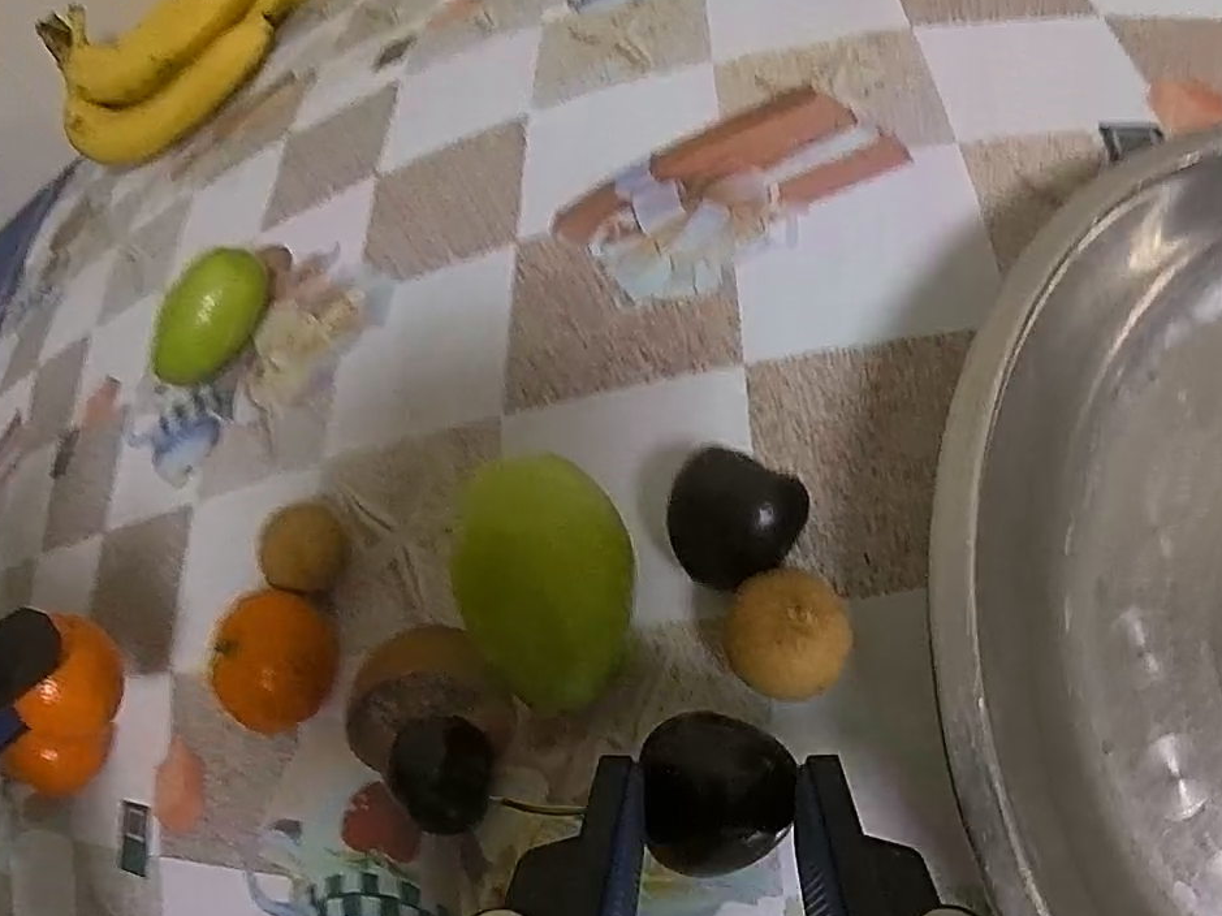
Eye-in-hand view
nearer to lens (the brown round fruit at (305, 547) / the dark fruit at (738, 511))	the dark fruit
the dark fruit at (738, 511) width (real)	2.7cm
